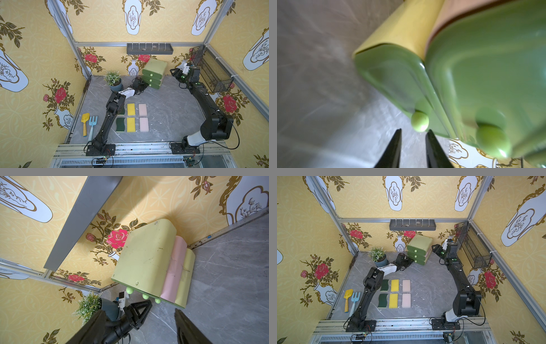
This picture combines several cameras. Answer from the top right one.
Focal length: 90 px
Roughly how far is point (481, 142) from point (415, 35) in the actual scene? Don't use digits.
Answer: Ten centimetres.
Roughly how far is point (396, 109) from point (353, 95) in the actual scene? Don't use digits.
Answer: Seven centimetres.
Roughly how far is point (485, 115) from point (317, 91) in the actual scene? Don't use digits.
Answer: Thirteen centimetres.
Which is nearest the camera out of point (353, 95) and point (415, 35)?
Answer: Point (415, 35).
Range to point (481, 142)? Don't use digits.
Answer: Eight centimetres.
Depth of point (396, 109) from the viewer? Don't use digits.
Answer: Fourteen centimetres.
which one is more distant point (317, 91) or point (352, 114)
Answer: Point (352, 114).
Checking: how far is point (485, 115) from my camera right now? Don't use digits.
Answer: Seven centimetres.
